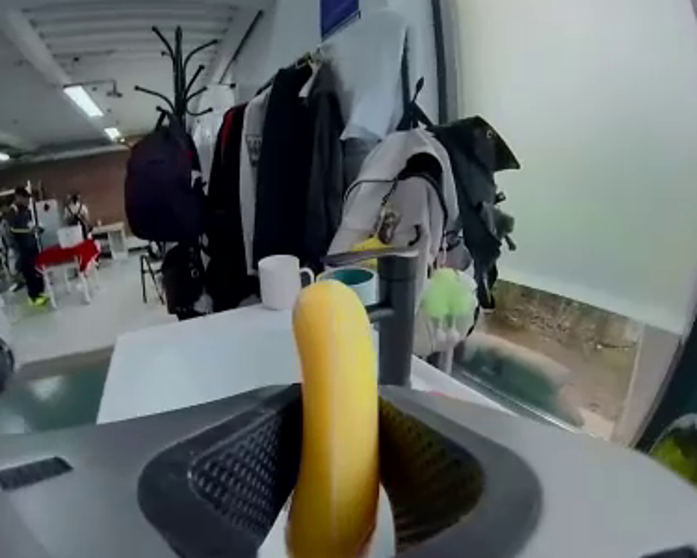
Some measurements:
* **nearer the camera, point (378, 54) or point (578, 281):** point (378, 54)
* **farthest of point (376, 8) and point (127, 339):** point (376, 8)
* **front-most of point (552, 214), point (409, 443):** point (409, 443)
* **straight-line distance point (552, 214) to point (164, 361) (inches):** 43
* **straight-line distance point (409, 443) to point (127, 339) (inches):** 22
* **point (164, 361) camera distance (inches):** 16
